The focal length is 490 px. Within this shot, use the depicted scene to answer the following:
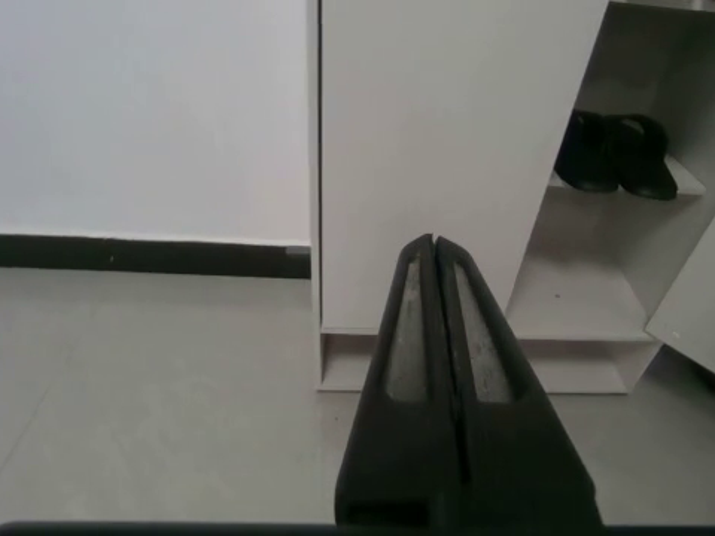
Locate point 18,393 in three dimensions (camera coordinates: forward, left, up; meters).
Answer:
(0.764, 0.505, -0.189)

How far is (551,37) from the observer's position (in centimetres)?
42.2

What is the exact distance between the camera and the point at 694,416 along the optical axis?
775 millimetres

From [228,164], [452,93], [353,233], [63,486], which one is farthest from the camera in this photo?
[228,164]

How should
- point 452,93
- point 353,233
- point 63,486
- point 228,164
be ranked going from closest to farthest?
point 452,93, point 353,233, point 63,486, point 228,164

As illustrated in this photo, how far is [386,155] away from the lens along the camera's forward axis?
48.9 centimetres

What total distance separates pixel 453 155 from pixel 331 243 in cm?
16.6

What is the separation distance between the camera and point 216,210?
2.857 ft

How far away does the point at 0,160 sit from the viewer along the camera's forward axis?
817mm

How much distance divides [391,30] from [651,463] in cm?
73.0

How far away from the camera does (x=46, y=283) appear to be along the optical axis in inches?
36.30

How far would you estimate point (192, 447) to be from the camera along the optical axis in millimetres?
706

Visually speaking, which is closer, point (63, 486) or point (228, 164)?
point (63, 486)

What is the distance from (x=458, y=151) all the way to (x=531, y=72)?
9.8cm

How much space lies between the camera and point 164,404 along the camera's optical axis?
2.471ft

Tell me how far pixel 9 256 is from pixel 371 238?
0.745 m

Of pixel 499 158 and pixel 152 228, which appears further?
pixel 152 228

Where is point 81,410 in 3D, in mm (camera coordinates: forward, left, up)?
(746, 406, -210)

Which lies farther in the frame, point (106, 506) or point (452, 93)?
point (106, 506)

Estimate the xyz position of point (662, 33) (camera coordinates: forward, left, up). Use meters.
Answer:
(0.676, -0.442, 0.341)

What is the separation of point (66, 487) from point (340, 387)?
385 millimetres

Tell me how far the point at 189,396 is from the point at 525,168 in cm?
58.8

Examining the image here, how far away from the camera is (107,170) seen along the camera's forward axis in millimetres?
825
